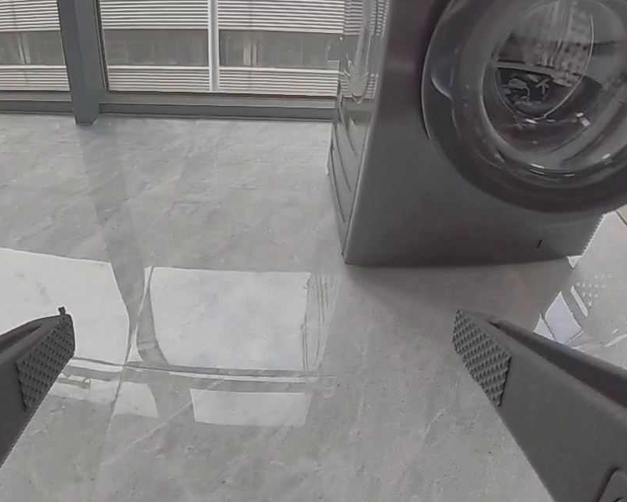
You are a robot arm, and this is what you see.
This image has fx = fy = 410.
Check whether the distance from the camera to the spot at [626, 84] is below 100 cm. Yes.
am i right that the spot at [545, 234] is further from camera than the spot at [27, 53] No.
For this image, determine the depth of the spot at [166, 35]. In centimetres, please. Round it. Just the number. 116
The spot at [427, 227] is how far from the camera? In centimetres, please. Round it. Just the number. 81
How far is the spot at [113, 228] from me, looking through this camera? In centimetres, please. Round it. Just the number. 89
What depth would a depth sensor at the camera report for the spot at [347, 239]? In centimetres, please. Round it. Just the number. 84
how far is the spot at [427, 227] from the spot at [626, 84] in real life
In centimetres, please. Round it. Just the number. 47
